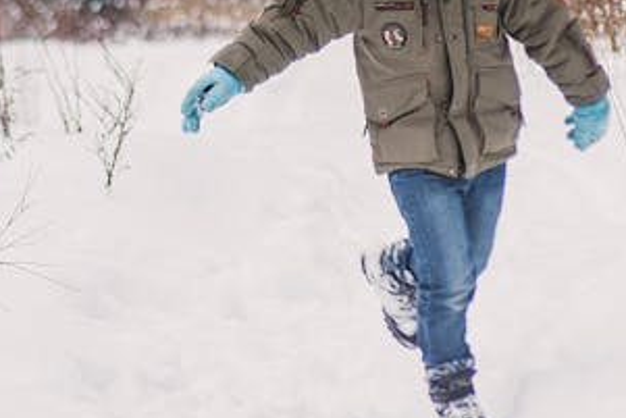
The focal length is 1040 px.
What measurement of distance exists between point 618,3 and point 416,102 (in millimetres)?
5466

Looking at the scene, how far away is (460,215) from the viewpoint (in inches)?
102

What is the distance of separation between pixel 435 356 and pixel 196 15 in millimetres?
17200

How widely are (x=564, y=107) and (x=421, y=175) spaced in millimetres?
3855

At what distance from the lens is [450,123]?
248cm

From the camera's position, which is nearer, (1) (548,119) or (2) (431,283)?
(2) (431,283)

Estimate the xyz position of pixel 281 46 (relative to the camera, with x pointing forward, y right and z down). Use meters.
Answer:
(2.52, -0.08, -0.39)

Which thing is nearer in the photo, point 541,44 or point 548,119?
point 541,44

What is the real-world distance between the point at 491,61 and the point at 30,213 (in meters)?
1.94

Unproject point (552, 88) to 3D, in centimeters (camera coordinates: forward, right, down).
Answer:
(686, 161, -81)

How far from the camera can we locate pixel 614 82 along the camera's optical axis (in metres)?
6.10

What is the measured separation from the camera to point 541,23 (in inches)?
104

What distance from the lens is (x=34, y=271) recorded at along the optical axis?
124 inches

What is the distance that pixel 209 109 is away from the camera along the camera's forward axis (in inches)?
96.9

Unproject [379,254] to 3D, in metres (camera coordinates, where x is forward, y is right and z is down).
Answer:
(2.92, 0.19, 0.13)

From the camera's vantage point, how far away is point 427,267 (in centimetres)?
258

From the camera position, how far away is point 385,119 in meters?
2.50

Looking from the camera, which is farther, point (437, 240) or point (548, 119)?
point (548, 119)

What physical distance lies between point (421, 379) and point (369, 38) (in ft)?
3.36

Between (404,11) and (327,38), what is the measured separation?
208 mm

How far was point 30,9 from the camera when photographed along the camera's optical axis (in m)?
8.82
